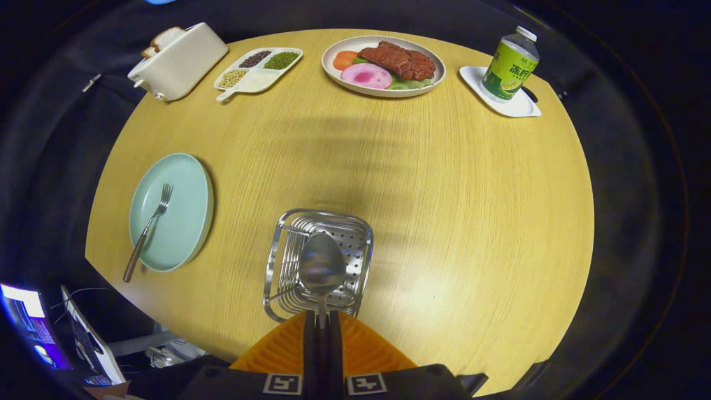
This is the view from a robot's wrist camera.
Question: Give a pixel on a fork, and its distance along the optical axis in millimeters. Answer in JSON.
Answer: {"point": [141, 240], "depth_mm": 242}

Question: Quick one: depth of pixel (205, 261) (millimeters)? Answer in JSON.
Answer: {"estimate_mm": 258}

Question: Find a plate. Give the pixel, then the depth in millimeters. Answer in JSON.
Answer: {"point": [171, 212], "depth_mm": 276}

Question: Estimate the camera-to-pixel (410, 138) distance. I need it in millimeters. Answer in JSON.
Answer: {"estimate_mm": 288}

